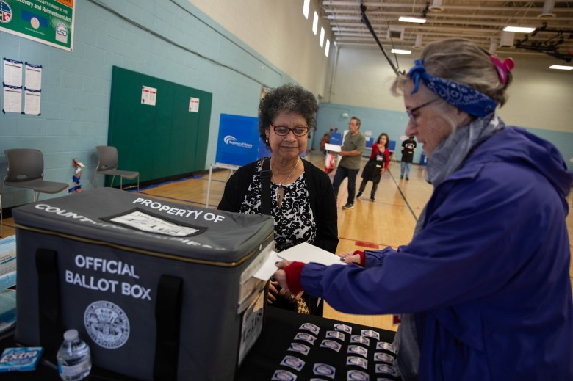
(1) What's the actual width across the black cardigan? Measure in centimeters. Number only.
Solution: 45
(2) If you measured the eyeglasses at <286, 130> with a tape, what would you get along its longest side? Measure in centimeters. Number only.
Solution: 14
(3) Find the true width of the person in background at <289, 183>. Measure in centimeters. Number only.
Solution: 40
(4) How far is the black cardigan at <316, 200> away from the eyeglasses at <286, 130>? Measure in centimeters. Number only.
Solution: 29
